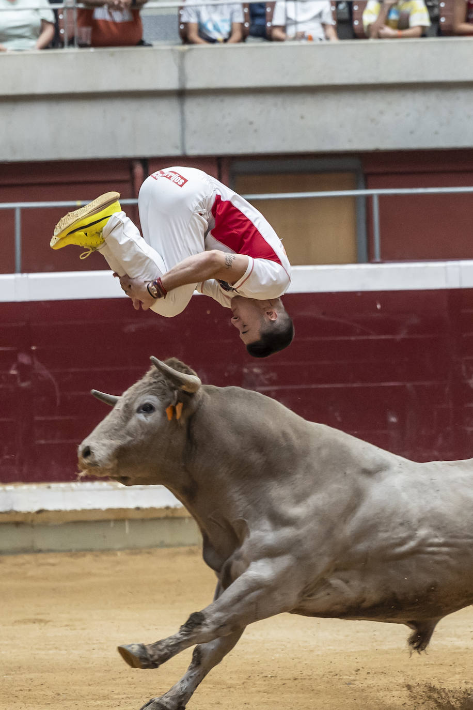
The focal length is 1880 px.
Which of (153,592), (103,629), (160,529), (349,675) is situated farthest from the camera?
(160,529)

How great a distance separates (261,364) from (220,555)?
886cm

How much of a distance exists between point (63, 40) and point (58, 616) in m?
9.14

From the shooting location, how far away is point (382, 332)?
16172mm

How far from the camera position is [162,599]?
1305cm

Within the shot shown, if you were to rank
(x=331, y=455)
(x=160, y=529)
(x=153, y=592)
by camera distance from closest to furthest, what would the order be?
(x=331, y=455) → (x=153, y=592) → (x=160, y=529)

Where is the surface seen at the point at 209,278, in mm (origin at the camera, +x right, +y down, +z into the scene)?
(-106, -306, 7508)

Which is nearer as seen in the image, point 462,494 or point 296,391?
point 462,494

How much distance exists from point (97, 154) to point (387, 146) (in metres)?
3.07

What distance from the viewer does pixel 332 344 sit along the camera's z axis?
16141mm

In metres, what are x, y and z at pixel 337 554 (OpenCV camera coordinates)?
(0.38, 0.74, 7.03)

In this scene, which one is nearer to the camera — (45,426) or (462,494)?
(462,494)

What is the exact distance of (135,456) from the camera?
276 inches

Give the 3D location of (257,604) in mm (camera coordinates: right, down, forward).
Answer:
(76, 878, 6641)

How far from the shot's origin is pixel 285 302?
15984mm

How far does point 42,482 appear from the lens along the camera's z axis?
1594cm

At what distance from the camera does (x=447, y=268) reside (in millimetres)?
16094

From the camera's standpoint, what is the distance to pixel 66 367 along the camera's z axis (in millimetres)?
16031

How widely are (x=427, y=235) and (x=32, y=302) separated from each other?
553cm

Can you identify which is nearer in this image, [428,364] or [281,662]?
[281,662]

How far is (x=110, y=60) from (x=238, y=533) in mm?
12815

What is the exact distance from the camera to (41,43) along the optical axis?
768 inches

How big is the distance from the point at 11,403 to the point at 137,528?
4.92 ft
